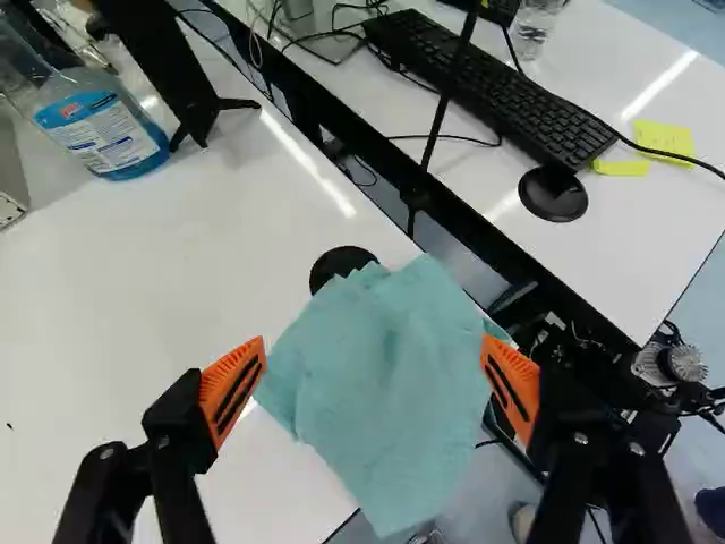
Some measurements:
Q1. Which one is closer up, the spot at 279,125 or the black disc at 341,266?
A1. the black disc at 341,266

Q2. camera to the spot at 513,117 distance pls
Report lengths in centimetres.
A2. 37.2 centimetres

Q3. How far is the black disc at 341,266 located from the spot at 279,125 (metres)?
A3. 0.270 metres

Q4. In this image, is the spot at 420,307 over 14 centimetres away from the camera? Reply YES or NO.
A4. YES

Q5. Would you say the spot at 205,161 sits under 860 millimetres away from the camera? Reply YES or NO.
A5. YES

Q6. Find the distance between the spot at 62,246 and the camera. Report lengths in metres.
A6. 0.352 metres

